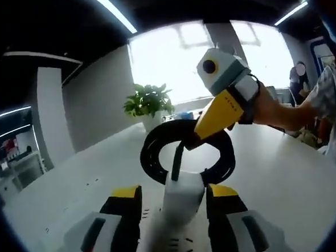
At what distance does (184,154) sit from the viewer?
0.34 metres

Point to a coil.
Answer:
(149, 155)

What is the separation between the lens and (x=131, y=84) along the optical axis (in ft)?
6.99

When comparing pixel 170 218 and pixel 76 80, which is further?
pixel 76 80

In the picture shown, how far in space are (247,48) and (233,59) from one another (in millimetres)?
2678

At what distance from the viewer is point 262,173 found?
15.6 cm

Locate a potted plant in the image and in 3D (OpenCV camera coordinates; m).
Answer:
(149, 101), at (-0.126, -0.164, 0.778)

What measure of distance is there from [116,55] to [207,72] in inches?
100.84

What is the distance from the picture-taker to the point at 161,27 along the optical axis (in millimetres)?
1867

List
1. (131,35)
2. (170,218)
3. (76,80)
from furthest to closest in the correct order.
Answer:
(76,80) > (131,35) > (170,218)

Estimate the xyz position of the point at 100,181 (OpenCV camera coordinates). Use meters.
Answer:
(-0.189, 0.152, 0.271)

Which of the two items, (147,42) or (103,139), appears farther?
(103,139)

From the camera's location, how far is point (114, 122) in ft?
7.49

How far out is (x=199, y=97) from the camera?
2.10 metres

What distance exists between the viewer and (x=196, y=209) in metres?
0.09

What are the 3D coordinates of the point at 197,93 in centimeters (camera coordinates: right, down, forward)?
(53.1, -60.0, 209.5)

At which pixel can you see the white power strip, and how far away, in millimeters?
(183, 201), 92 millimeters

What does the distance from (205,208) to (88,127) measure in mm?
2911

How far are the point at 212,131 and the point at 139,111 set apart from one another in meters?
0.79

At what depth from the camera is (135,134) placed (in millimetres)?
863
